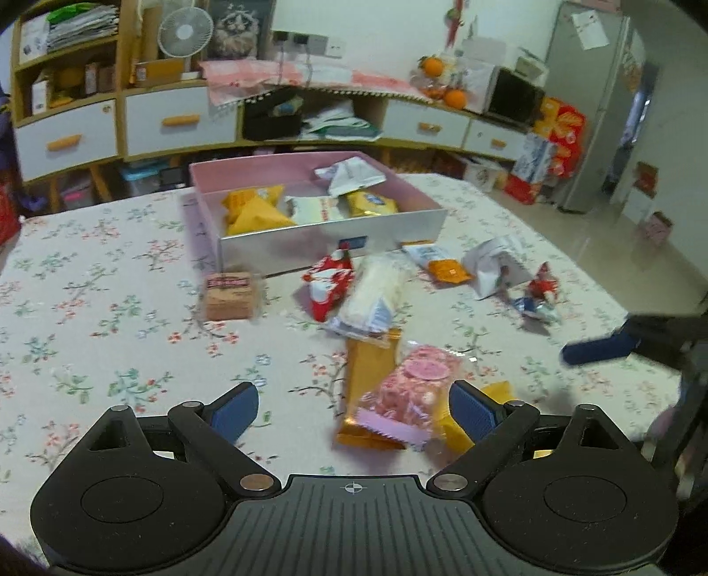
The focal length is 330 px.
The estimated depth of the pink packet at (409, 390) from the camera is 18 centimetres.
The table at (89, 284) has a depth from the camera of 24 centimetres.
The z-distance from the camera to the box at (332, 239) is 30 centimetres.
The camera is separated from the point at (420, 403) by 17 centimetres.
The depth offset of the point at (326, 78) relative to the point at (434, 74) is -30 centimetres.
